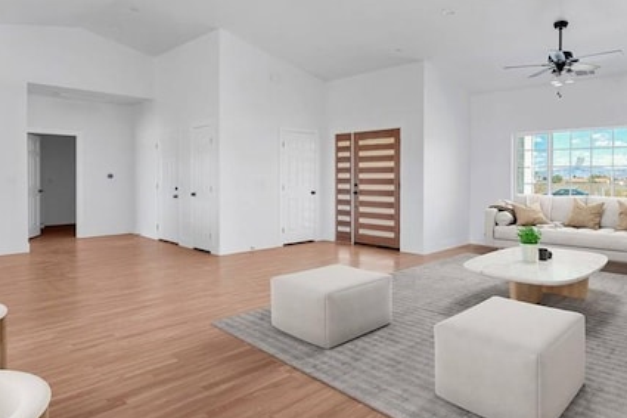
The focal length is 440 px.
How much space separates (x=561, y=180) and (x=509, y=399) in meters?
5.73

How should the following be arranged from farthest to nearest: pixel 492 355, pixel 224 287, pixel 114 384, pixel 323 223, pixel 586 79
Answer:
pixel 323 223, pixel 586 79, pixel 224 287, pixel 114 384, pixel 492 355

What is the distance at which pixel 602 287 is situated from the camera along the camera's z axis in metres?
4.34

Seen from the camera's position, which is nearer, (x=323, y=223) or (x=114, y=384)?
(x=114, y=384)

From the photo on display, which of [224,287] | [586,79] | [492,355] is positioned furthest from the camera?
[586,79]

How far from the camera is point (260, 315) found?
379cm

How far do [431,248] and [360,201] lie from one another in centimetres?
154

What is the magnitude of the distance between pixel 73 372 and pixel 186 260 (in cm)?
354

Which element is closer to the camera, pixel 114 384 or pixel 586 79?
pixel 114 384

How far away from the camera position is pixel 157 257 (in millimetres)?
6650

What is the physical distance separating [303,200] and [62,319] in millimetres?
4536

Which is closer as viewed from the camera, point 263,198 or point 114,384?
point 114,384

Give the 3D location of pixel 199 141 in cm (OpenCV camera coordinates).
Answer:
(-181, -112, 720)

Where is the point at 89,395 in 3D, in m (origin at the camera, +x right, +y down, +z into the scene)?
(-1.21, 1.01, 2.57)

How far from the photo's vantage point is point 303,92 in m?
7.70

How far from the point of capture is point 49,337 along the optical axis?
3.46m

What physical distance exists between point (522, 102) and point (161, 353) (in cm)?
645

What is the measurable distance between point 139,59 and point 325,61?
351 centimetres

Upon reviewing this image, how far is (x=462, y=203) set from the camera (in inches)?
288

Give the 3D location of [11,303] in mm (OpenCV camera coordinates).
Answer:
(-2792, 864, 4404)

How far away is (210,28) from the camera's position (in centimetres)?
656

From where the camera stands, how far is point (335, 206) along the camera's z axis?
799 cm

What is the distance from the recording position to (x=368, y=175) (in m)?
7.35
